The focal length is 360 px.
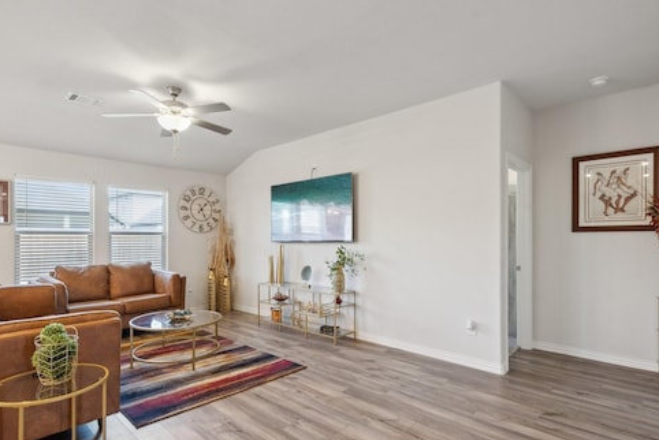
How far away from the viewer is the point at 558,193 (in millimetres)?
4183

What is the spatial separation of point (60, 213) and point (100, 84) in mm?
2343

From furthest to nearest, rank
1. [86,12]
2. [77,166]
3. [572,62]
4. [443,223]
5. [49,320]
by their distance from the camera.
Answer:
[77,166]
[443,223]
[572,62]
[86,12]
[49,320]

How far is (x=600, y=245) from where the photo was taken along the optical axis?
3905 millimetres

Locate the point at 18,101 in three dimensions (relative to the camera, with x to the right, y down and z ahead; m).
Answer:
(-3.15, -1.19, 3.50)

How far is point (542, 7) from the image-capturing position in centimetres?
254

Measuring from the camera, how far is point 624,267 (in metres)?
3.77

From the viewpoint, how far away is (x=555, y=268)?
13.6 ft

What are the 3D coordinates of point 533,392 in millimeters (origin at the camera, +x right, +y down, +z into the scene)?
(1630, 1406, 2958)

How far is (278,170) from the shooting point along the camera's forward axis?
18.2 feet

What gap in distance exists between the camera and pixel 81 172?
483 cm

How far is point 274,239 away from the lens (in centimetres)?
545

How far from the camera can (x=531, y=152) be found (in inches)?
168

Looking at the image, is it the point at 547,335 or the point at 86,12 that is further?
the point at 547,335

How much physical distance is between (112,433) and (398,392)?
82.3 inches

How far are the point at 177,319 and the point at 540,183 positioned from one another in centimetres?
416

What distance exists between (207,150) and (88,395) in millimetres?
4070

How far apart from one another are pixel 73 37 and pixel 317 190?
3007 millimetres

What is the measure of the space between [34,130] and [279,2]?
3570 millimetres

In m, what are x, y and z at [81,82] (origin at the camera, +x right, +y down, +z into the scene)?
(-2.30, -1.25, 3.25)

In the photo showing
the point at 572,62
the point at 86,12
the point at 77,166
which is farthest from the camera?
the point at 77,166

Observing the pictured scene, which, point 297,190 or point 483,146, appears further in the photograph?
point 297,190

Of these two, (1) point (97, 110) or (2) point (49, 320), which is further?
(1) point (97, 110)
